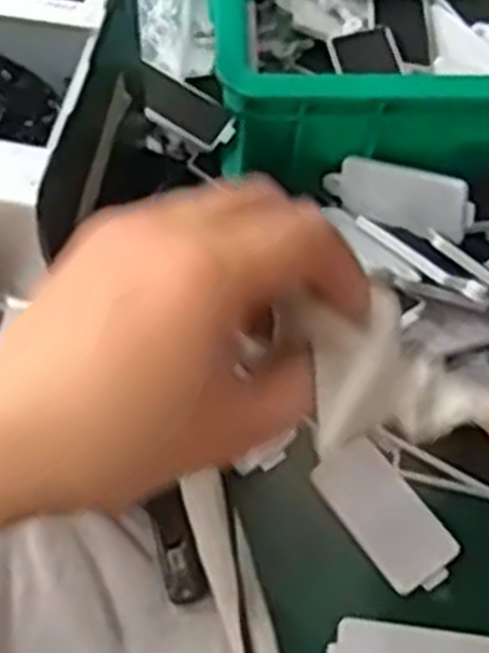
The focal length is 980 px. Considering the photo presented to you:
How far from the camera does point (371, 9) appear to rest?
1.679 feet

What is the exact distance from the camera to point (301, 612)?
1.317 ft

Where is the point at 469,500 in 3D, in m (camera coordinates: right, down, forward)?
(0.093, 0.071, 0.425)

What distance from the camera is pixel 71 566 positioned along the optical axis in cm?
40.4

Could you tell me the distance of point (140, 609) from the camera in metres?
0.396

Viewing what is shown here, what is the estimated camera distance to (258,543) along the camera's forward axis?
41.6 centimetres

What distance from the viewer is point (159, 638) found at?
1.281 feet

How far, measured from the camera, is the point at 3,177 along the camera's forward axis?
1.063 feet

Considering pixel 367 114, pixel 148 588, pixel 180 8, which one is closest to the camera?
pixel 148 588

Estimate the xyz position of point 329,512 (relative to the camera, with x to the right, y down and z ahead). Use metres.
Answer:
(0.035, 0.076, 0.421)

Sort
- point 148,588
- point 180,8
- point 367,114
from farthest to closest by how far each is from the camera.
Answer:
point 180,8 → point 367,114 → point 148,588

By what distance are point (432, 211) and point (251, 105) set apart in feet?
0.313

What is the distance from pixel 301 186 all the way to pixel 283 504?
153 millimetres

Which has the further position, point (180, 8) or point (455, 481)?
point (180, 8)

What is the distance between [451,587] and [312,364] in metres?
0.144

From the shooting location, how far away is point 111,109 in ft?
1.269

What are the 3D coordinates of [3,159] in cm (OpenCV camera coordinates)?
(-8.2, -5.7, 32.4)

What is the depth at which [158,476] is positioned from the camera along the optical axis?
29.6cm

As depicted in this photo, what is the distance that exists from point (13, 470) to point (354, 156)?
255 millimetres

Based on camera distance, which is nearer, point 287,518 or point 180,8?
point 287,518

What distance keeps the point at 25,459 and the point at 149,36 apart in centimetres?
30.8

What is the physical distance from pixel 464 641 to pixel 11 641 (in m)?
0.175
